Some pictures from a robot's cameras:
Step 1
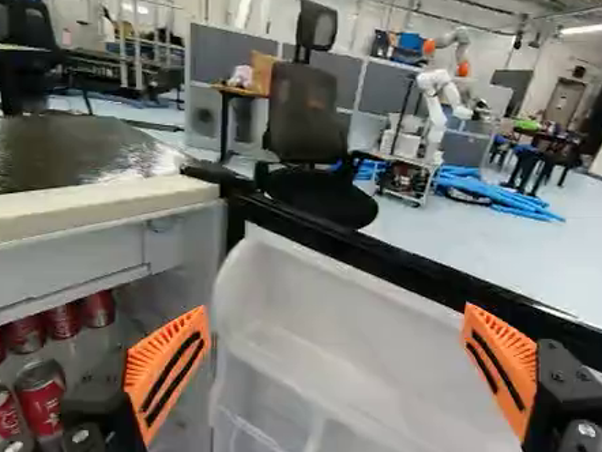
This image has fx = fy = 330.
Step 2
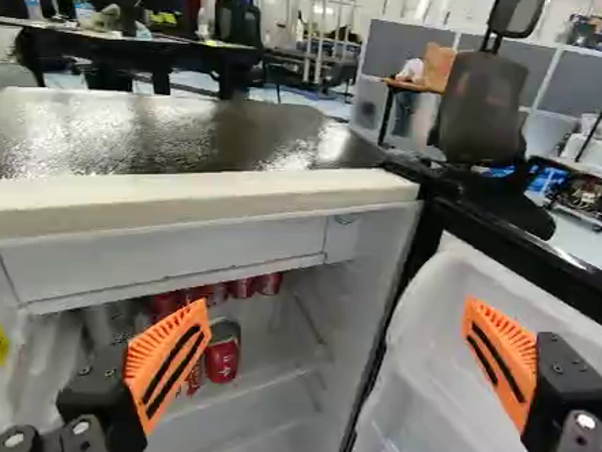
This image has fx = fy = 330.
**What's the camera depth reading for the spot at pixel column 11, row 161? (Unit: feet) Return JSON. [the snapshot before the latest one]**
{"result_ft": 1.3}

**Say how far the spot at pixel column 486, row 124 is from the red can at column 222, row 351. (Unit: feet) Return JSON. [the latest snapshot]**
{"result_ft": 4.6}

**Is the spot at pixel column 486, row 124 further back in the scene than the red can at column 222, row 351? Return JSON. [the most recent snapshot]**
{"result": true}

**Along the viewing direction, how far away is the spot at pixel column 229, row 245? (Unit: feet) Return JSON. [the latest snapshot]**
{"result_ft": 1.3}

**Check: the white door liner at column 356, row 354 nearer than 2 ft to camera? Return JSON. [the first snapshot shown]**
{"result": true}

